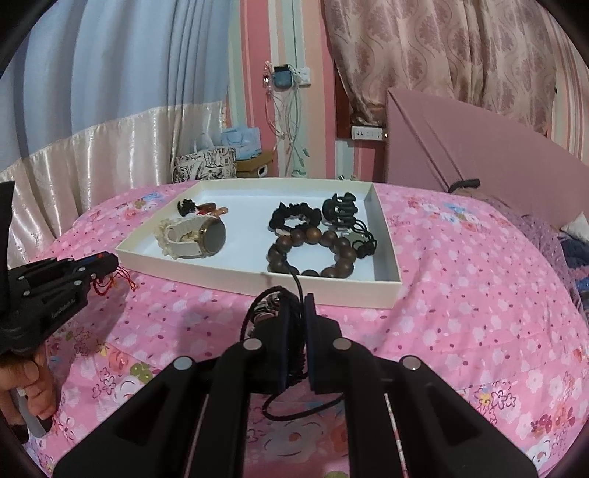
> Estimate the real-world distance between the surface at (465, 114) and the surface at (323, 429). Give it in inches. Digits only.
46.8
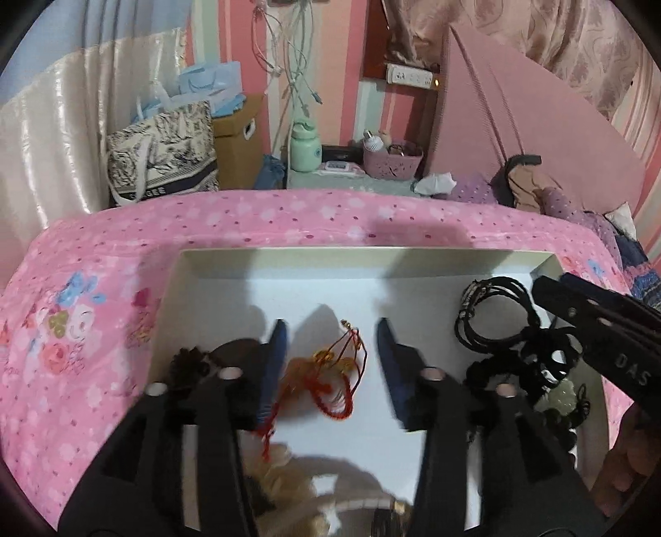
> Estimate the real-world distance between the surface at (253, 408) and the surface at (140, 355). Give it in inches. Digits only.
5.2
